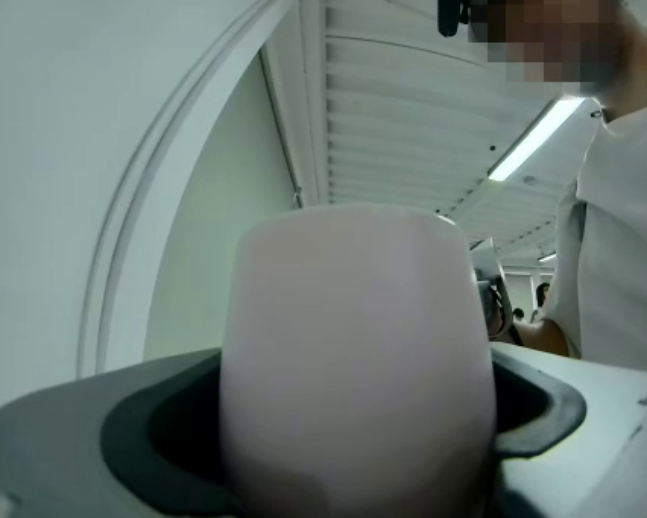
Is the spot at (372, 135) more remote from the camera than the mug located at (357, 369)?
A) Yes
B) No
A

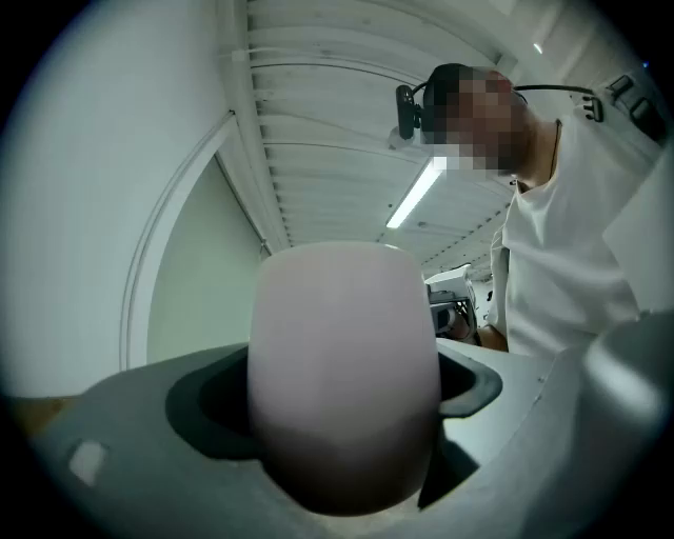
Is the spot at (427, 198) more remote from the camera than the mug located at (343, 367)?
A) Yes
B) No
A

